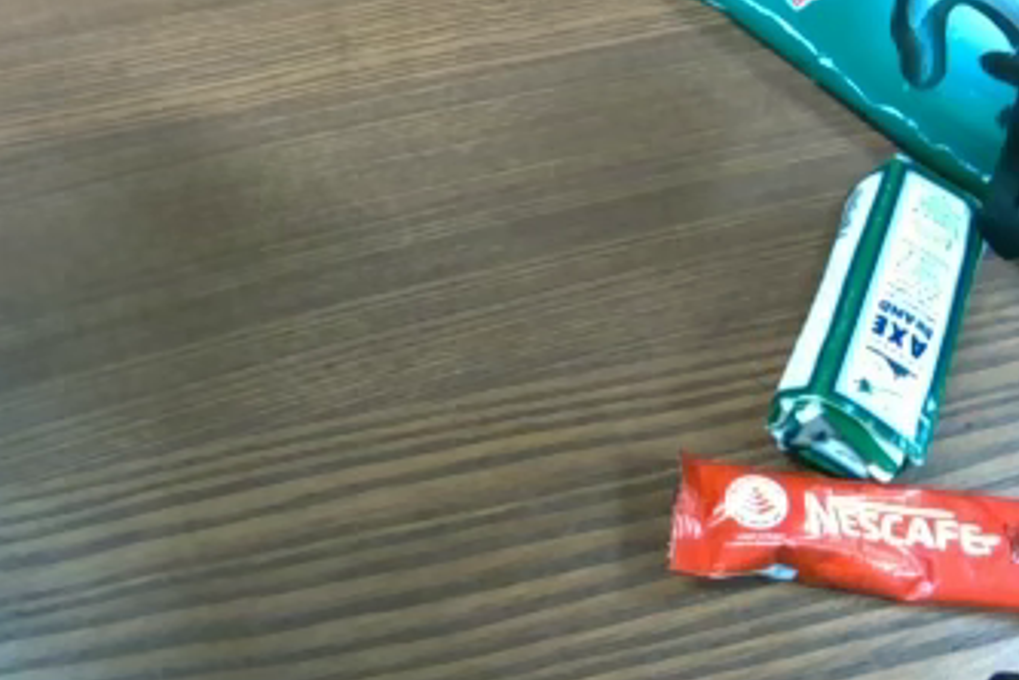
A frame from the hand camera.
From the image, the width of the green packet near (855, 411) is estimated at 1.5 inches.
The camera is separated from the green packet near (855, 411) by 9.9 inches.
